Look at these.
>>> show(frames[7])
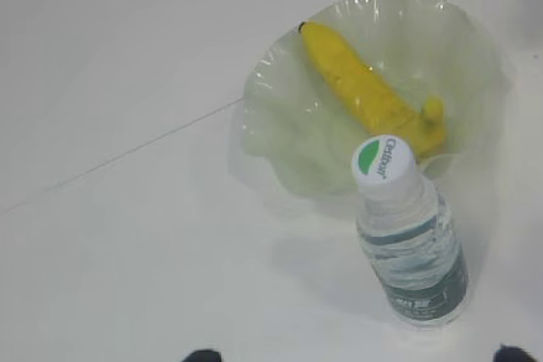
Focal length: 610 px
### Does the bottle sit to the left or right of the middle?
right

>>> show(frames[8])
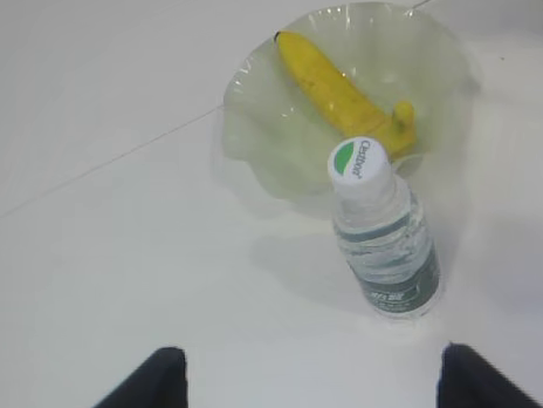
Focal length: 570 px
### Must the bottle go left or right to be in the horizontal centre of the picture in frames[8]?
left

